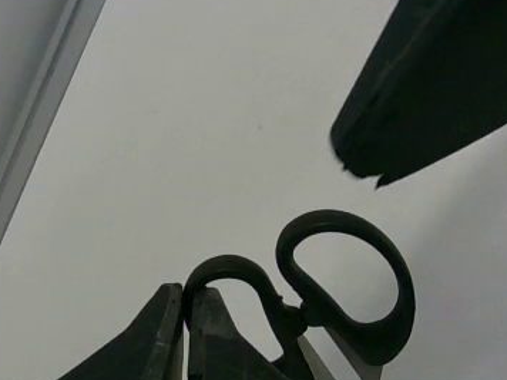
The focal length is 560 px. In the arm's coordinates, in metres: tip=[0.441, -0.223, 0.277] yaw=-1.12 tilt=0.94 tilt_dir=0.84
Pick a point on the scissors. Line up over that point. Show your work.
Scissors: pixel (369, 343)
Where the gripper would land: (385, 245)
Gap right in the picture ≈ 0.045 m, ignoring height (the point only appears left of the landing spot because of the viewpoint)
Gap up in the picture ≈ -0.011 m
Picture right, in the arm's axes = (cos(yaw), sin(yaw)) = (cos(-1.12), sin(-1.12)) = (0.436, -0.900)
Picture up, in the arm's axes = (-sin(yaw), cos(yaw)) = (0.900, 0.436)
Move = gap right × picture right + gap up × picture up = 0.045 × (0.436, -0.900) + (-0.011) × (0.900, 0.436) = (0.010, -0.045) m
Goal = tip + move = (0.441, -0.223) + (0.010, -0.045) = (0.451, -0.268) m
Length of the move = √(0.010² + (-0.045)²) = 0.046 m
Lined up before the move (within 0.02 m)? 0.046 ≥ 0.02, so no
